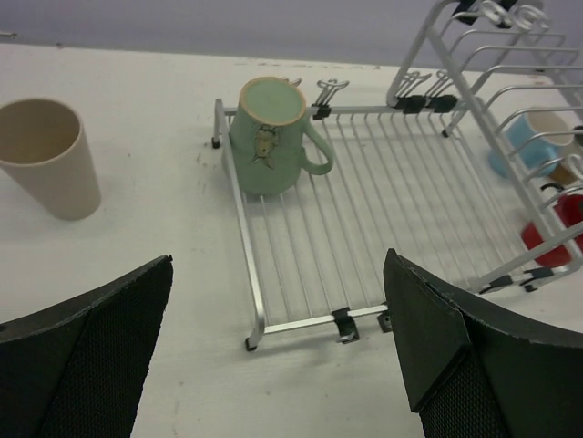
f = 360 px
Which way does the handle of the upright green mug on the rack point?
The green mug is actually upside down, and its handle points to the right.
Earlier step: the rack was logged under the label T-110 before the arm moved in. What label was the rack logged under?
T-110
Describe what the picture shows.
A gripper's two dark fingers reach toward a pale table with a metal wire rack, some binder clips, a plain cup and several mugs.
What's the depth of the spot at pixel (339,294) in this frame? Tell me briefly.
The spot at pixel (339,294) sits 45.5 centimetres from the camera.
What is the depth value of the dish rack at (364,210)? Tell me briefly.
The camera is separated from the dish rack at (364,210) by 52.8 centimetres.
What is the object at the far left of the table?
It is a plain beige cup without a handle.
